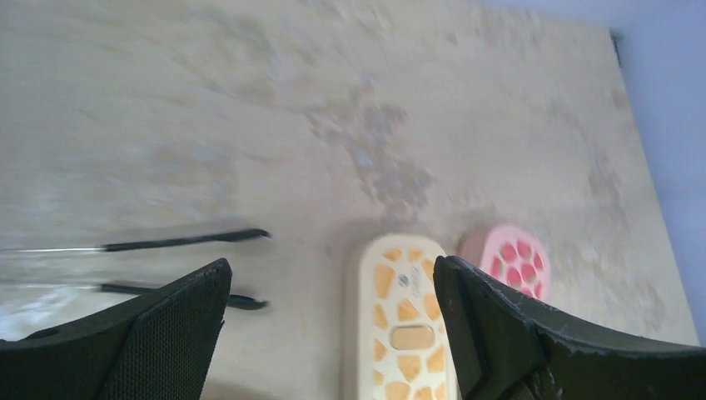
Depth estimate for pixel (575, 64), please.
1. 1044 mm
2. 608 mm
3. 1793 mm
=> 2.
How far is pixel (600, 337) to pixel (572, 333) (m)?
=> 0.005 m
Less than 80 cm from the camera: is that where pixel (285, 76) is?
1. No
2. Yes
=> 2.
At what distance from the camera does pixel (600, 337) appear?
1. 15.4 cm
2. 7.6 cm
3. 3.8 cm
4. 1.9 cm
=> 2.
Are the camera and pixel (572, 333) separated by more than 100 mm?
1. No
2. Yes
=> 1.
